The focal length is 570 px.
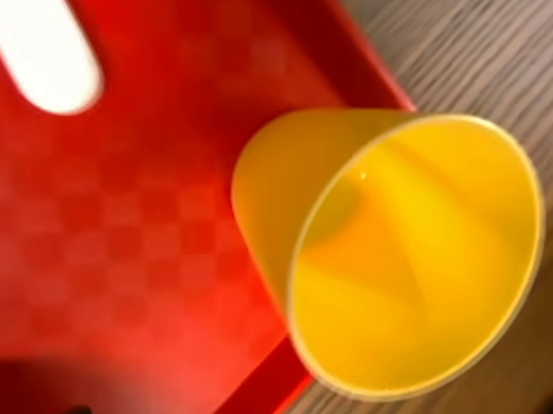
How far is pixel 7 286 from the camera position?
0.617ft

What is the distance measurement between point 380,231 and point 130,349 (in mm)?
99

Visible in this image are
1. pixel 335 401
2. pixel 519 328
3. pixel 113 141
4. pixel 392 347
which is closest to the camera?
pixel 392 347

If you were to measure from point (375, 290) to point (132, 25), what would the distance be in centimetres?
11.1

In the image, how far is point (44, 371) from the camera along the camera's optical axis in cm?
20.1

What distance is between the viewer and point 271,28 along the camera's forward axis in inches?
7.48

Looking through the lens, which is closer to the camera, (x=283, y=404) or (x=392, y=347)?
(x=392, y=347)

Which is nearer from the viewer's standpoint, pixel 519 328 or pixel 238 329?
pixel 238 329

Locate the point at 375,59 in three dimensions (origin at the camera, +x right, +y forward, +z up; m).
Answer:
(0.034, 0.191, 0.050)

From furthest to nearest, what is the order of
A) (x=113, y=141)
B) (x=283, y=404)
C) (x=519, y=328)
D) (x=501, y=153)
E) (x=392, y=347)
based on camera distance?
(x=519, y=328) > (x=283, y=404) > (x=113, y=141) > (x=392, y=347) > (x=501, y=153)

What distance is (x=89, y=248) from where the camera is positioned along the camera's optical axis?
0.193 metres

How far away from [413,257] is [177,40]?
10.1cm

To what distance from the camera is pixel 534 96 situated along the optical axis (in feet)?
0.778

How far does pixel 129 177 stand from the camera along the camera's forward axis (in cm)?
19.0

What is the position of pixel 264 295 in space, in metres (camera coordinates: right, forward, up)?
(-0.004, 0.220, -0.034)

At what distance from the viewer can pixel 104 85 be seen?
7.05 inches

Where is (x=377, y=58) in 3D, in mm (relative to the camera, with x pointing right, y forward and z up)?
(34, 190, 50)

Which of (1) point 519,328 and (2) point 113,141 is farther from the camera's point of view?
(1) point 519,328

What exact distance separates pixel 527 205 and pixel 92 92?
0.128 meters

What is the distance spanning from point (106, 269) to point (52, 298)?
0.019 m

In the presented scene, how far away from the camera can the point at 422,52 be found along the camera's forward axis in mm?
213

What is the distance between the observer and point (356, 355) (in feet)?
0.509

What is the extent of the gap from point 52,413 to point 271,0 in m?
0.161
